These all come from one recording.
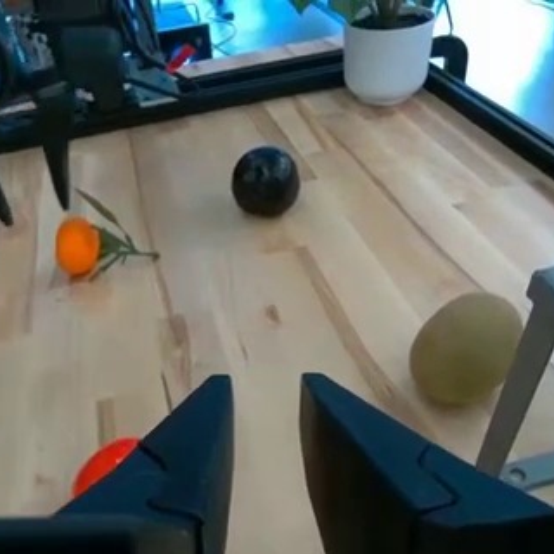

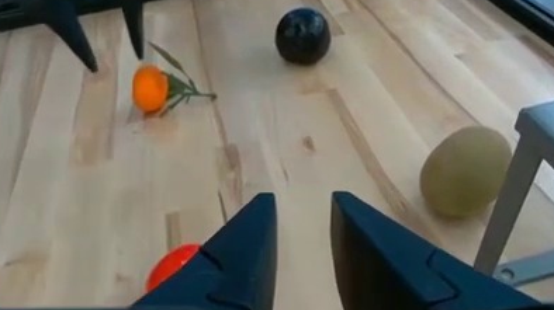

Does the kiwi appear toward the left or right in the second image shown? right
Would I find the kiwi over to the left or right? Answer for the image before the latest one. right
